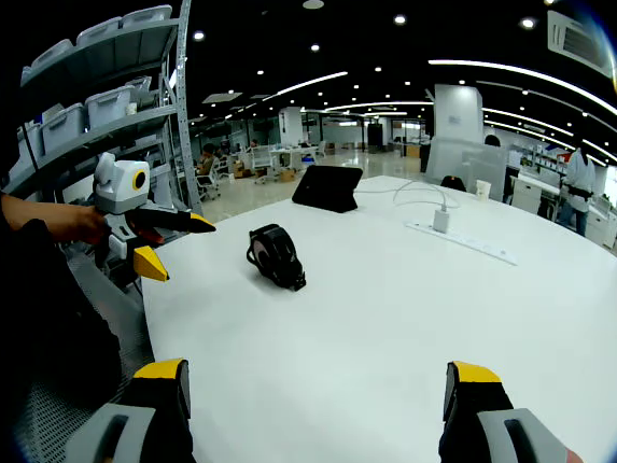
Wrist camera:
Range to the surface at (465, 323)? Answer in cm. Round it. Leave out the unit.
23
Give an estimate of the distance between the surface at (298, 300) and the surface at (282, 308). Answer in cm. Round it. Leave out the unit.
3
Say whether the surface at (298, 300) is located less than 76 cm from the camera that shot this. Answer yes or no.
yes
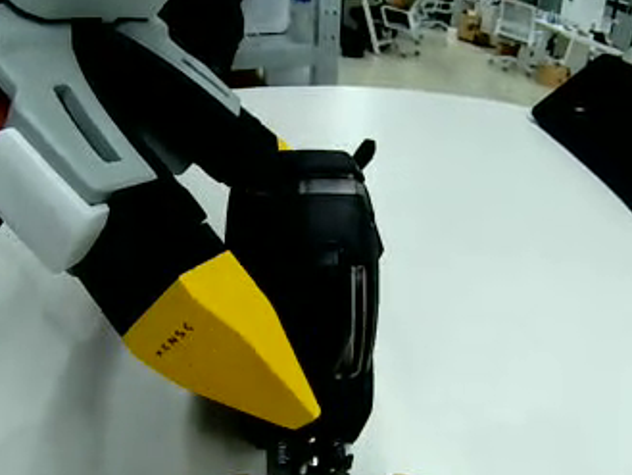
Range to the surface at (500, 18)? Answer in cm. Round it. Leave out the unit.
382
Give an estimate of the distance between the surface at (346, 270) and the surface at (571, 389). Answer in cm. Round it. Leave out the unit.
14
Say whether the surface at (419, 383) is located less than 7 cm from the camera that shot this. Answer yes or no.
no
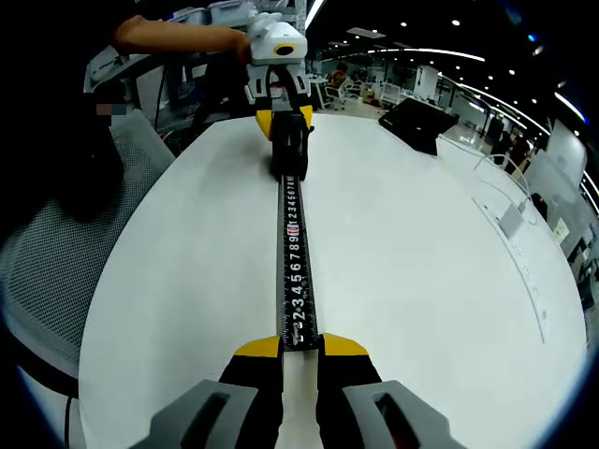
Range to the surface at (140, 314)? Answer in cm. Round it. Leave out the unit.
13
Give an estimate of the distance between the surface at (262, 270) and the surface at (425, 159). Answer in cm. Round it. Leave out the unit.
42
Say whether the surface at (388, 157) is located less than 24 cm from the camera that shot this. Answer yes or no.
no
